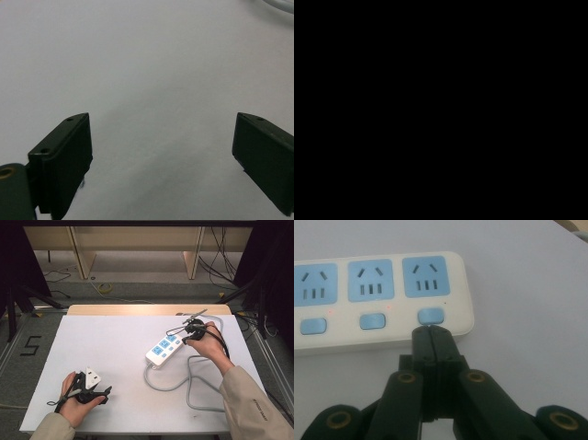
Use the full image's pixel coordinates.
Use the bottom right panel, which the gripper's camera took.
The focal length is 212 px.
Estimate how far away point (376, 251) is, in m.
0.200
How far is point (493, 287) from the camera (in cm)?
19.4
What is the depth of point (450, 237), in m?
0.207
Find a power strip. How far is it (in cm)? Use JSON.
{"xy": [355, 302], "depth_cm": 15.4}
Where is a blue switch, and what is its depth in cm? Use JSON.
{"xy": [430, 315], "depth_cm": 15.2}
